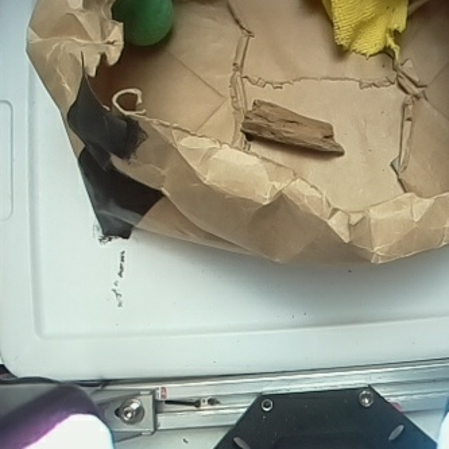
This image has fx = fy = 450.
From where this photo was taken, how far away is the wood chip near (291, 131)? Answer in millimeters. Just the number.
283

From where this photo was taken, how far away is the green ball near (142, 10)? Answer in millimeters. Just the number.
265

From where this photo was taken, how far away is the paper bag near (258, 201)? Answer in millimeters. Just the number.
180

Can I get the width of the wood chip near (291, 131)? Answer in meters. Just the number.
0.023

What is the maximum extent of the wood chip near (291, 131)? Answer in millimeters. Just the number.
60

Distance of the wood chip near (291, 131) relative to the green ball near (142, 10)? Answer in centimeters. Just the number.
11.8

